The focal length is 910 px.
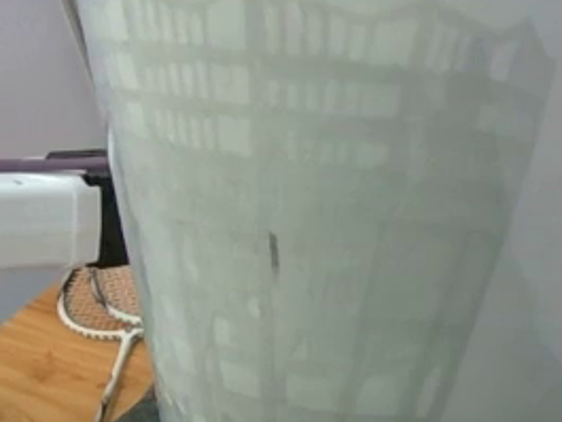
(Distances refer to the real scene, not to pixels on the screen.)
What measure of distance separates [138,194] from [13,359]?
0.865 m

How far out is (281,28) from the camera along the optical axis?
0.069 m

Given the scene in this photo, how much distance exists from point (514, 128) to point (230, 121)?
0.074ft

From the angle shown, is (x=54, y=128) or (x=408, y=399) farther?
(x=54, y=128)

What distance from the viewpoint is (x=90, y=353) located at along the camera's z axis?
882mm

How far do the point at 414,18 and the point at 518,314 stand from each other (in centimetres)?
2.8

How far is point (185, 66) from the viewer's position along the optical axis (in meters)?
0.074

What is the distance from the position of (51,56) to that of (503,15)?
3.275 feet

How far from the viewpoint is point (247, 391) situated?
3.29 inches

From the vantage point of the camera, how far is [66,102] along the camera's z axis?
1045mm

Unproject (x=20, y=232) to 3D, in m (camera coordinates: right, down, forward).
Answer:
(-0.141, 0.013, 0.522)

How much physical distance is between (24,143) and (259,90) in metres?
0.979

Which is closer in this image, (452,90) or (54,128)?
(452,90)

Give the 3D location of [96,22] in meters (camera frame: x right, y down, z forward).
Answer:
(-0.015, -0.016, 0.081)

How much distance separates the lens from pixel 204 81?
0.241 feet

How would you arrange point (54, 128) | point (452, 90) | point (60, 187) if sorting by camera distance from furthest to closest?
1. point (54, 128)
2. point (60, 187)
3. point (452, 90)

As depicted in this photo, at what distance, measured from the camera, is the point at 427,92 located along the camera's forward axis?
6.9cm

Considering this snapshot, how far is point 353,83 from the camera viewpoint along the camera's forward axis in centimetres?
6.9

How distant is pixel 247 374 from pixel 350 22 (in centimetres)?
3.3

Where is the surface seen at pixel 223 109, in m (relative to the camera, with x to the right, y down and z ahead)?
(-0.004, -0.008, 0.073)

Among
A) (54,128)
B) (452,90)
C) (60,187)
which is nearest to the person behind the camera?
(452,90)

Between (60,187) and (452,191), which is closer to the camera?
(452,191)

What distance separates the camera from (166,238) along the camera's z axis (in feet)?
0.272
